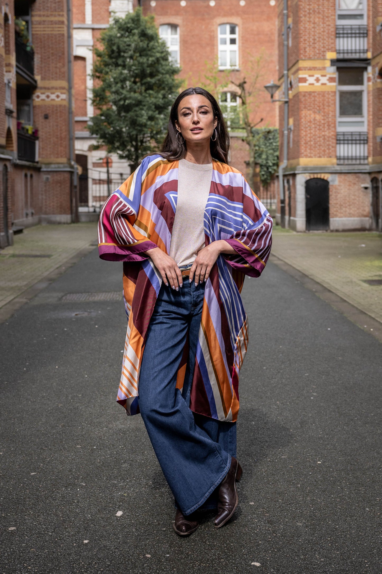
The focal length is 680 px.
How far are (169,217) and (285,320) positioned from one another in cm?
585

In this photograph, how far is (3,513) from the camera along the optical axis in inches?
132

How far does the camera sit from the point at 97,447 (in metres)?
4.30

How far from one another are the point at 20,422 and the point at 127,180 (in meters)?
2.33

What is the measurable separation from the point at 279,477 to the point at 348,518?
1.93ft

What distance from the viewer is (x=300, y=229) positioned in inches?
1030

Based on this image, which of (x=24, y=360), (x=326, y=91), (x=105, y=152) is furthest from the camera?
(x=105, y=152)

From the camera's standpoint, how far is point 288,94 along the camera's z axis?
28094 mm

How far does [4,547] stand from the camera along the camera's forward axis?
301 centimetres

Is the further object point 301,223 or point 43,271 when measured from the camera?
point 301,223

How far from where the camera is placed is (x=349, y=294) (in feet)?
35.8

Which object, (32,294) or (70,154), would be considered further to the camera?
(70,154)

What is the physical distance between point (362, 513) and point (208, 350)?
1098 mm

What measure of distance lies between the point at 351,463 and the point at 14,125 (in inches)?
917

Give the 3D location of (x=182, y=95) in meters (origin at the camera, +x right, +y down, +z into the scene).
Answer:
(-0.04, -0.92, 3.29)

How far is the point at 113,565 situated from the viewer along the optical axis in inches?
112

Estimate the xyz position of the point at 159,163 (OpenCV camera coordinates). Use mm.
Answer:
(-149, -582, 3230)

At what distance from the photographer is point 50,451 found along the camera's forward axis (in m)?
4.23

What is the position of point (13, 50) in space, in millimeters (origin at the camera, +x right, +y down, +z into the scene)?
(-6419, -8522, 24688)

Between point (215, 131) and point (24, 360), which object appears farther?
point (24, 360)

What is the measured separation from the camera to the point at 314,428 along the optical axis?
4637 mm

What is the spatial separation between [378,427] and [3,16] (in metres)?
18.7

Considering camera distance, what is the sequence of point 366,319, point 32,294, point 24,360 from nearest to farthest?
point 24,360
point 366,319
point 32,294
